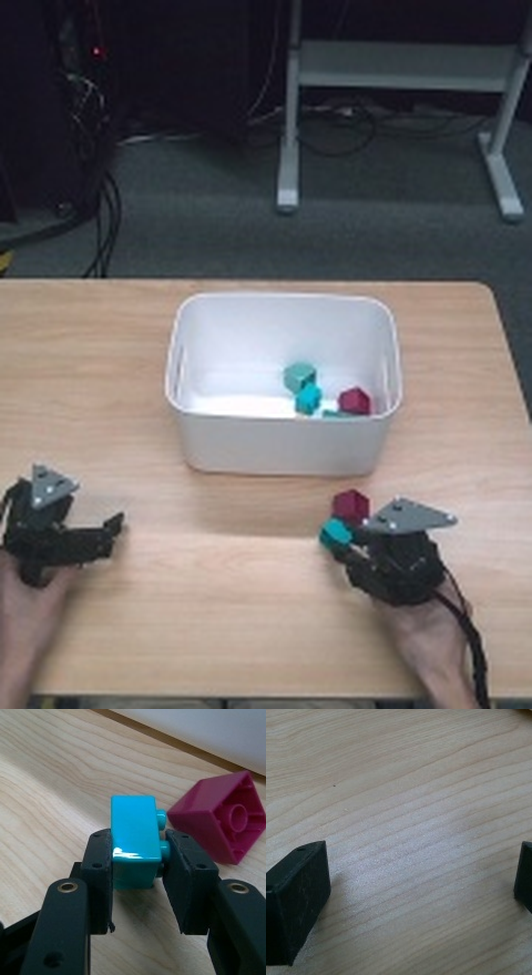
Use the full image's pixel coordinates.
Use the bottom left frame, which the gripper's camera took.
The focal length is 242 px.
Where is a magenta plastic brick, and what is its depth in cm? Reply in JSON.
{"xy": [221, 815], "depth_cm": 11.0}
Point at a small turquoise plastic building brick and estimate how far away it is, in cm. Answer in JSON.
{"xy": [135, 841], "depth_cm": 8.9}
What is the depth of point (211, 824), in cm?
10.3
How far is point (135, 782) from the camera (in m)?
0.153
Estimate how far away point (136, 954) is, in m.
0.103
